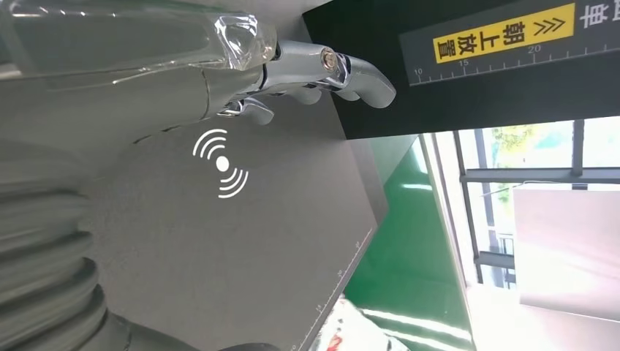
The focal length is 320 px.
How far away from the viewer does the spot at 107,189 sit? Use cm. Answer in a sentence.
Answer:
The spot at 107,189 has a depth from the camera of 14.6 centimetres.
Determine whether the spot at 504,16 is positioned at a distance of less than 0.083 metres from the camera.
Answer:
No
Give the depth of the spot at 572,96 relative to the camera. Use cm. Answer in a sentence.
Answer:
In this image, the depth of the spot at 572,96 is roughly 19.4 centimetres.
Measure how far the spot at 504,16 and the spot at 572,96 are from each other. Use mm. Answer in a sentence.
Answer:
A straight line from the spot at 504,16 to the spot at 572,96 would be 65 millimetres long.
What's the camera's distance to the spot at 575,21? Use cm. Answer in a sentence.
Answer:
In this image, the depth of the spot at 575,21 is roughly 17.5 centimetres.
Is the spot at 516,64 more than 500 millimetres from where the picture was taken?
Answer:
No
